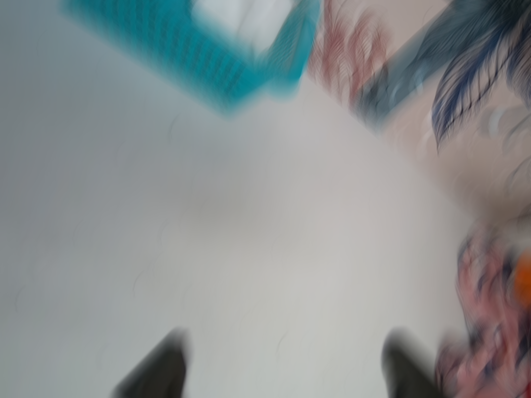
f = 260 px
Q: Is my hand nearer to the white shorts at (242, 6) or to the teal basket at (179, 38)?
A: It's the teal basket.
